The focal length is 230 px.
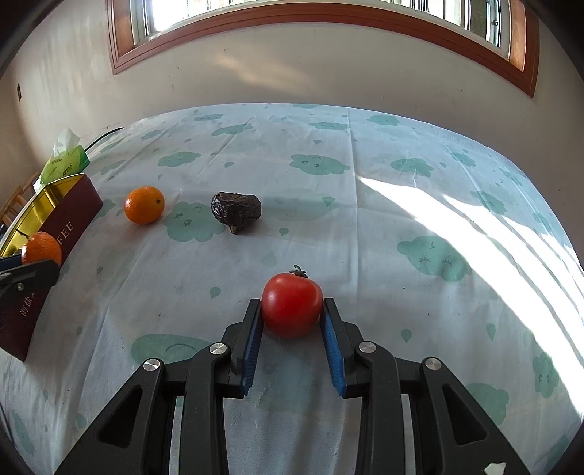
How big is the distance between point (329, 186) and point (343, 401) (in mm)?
176

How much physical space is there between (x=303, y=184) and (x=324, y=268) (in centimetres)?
9.6

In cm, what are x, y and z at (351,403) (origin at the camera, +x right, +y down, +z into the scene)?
(3.2, 8.0, 9.2)

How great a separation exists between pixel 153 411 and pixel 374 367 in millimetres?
73

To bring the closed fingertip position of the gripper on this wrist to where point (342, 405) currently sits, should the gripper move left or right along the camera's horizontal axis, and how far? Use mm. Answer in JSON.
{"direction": "right", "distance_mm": 26}

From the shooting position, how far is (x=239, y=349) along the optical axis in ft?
0.252

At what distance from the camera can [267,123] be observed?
0.324 meters

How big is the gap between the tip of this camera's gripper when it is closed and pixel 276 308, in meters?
0.027

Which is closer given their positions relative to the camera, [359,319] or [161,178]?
[359,319]

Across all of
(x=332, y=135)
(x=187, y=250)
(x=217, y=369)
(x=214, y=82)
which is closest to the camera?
(x=217, y=369)

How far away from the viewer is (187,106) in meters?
0.622

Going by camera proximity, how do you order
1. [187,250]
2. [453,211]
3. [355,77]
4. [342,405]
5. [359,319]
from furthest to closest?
1. [355,77]
2. [453,211]
3. [187,250]
4. [359,319]
5. [342,405]

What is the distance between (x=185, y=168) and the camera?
242mm

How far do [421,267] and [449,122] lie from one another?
62.5 centimetres

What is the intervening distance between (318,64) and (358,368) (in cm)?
67.7

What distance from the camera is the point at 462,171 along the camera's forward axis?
242 mm

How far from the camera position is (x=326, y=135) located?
0.939 ft

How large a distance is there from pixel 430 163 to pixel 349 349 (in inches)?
11.15

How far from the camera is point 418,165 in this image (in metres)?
0.241

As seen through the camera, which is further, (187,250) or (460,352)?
(187,250)

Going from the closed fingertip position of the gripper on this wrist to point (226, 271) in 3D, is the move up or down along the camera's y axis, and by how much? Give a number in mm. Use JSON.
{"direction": "up", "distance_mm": 21}

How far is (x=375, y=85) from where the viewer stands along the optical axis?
46.6 centimetres

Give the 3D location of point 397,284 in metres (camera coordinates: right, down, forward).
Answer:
(0.072, 0.024, 0.137)

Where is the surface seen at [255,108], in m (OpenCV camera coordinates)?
(-0.070, -0.282, 0.386)

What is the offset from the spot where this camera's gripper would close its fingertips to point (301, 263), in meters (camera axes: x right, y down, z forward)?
(0.007, -0.026, 0.021)

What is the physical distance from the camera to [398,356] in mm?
107

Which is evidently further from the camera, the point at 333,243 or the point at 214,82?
the point at 214,82
